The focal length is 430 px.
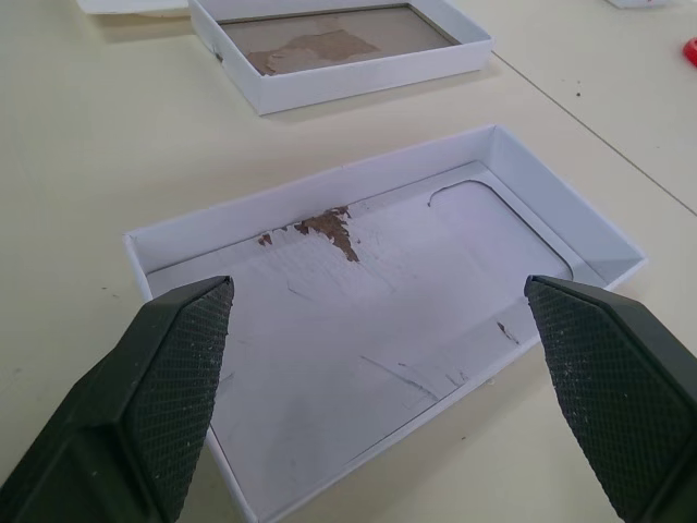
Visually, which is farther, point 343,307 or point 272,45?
point 272,45

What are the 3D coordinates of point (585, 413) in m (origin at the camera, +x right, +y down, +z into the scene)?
(0.045, 0.028, 0.079)

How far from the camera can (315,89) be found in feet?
0.82

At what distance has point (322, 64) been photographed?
29.2 centimetres

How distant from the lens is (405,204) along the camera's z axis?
225 millimetres

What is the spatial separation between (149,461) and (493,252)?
19.4cm

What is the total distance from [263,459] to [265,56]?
0.25 m

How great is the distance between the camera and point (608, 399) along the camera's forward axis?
7.2 cm

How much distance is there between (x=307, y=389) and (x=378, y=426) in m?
0.03

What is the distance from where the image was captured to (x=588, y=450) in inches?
3.08

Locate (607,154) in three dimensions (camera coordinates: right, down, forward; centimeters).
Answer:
(17.7, -7.2, 28.6)

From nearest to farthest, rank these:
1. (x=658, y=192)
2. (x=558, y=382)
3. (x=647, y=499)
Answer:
(x=647, y=499) → (x=558, y=382) → (x=658, y=192)

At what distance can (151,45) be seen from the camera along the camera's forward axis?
0.866ft

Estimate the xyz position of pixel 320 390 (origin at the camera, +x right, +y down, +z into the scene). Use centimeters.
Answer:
(-0.8, 4.7, 15.8)

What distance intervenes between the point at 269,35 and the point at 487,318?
24.2cm

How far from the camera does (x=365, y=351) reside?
17.1 cm

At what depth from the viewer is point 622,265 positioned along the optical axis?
20.7 centimetres

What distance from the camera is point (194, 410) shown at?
0.251ft

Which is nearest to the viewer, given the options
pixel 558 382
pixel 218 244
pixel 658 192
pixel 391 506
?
pixel 558 382

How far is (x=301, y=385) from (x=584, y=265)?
0.16 m

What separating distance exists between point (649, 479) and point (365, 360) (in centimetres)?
11.3

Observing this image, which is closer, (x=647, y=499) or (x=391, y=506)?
(x=647, y=499)
